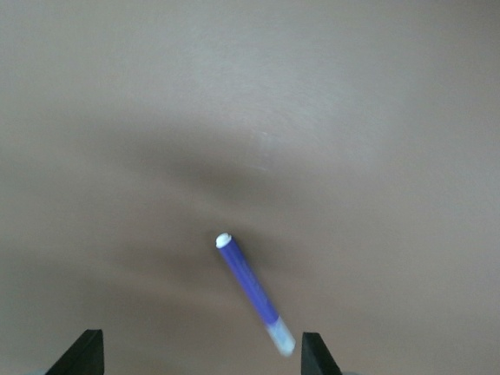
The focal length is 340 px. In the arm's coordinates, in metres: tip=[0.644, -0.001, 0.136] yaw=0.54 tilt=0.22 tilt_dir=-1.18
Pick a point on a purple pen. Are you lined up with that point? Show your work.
Purple pen: at (283, 338)
Where the gripper would land: (218, 234)
Error right in the image ≈ 0.061 m
Error up in the image ≈ -0.108 m
Image right, in the arm's axes = (cos(yaw), sin(yaw)) = (cos(0.54), sin(0.54)) = (0.858, 0.514)
Image up, in the arm's axes = (-sin(yaw), cos(yaw)) = (-0.514, 0.858)
Move = error right · image right + error up · image up = 0.061 · (0.858, 0.514) + (-0.108) · (-0.514, 0.858) = (0.108, -0.061) m
New position = tip + move = (0.644, -0.001) + (0.108, -0.061) = (0.752, -0.062) m
Length of the move = √(0.108² + (-0.061)²) = 0.124 m
Lined up (within 0.02 m)? 0.124 ≥ 0.02, so no
